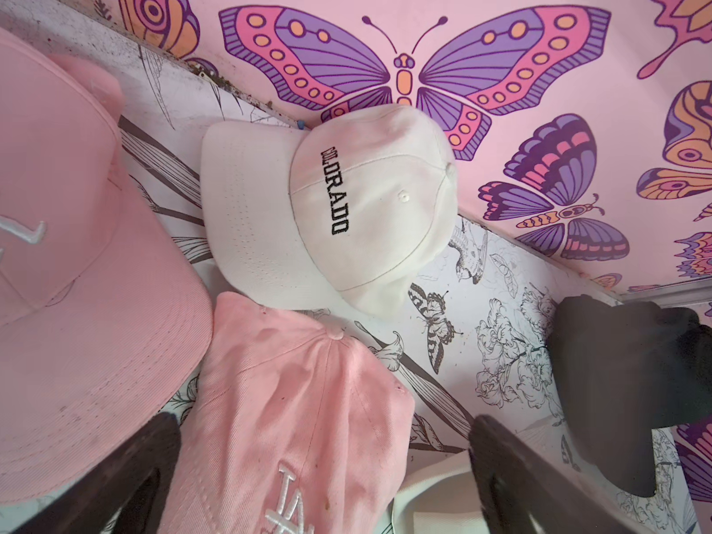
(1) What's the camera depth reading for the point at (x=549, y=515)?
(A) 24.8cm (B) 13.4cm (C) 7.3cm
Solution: (C)
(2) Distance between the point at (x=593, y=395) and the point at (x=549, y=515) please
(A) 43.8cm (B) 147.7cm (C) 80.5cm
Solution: (A)
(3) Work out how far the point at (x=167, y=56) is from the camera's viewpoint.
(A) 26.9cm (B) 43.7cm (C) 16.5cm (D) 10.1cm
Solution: (A)
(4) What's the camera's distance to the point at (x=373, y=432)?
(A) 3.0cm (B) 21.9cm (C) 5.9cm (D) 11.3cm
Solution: (B)
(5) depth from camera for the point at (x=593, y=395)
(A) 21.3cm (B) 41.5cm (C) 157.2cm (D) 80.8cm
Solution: (B)
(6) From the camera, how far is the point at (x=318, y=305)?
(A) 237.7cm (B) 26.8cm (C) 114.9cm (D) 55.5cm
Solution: (B)
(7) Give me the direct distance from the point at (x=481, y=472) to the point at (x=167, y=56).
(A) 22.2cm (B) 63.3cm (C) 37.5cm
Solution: (C)
